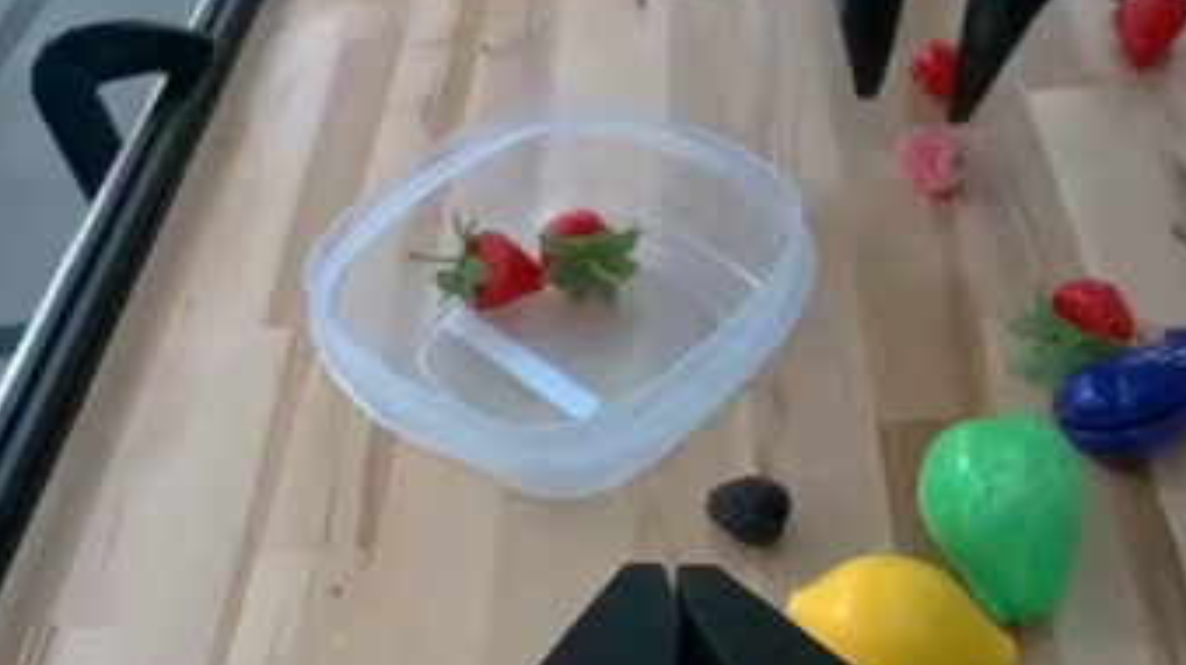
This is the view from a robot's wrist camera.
A robot computes the horizontal offset from the green fruit at (1002, 474) to the black berry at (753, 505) in image pixels, with x increasing rightward. Is that offset positive or negative?

Negative.

Which edge should a side-to-side scan start from, left or right, if the black berry is meant to come after the green fruit at (1002, 474)?

Right.

